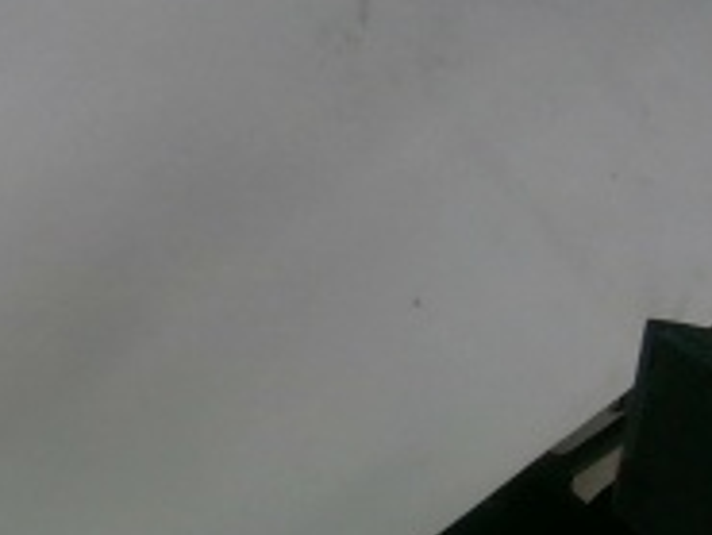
Q1. depth from camera for point [48, 178]
(1) 4 centimetres (2) 2 centimetres (3) 19 centimetres (4) 8 centimetres
A1. 3

Q2. Point [78, 425] is less than 10 centimetres from camera, true?
(1) No (2) Yes
A2. 1

Q3. Looking at this photo, what's the depth of point [82, 78]?
(1) 18 centimetres (2) 35 centimetres (3) 65 centimetres
A3. 1

Q4. How far is point [48, 178] away from point [667, 490]?
(1) 10 centimetres (2) 14 centimetres
A4. 2

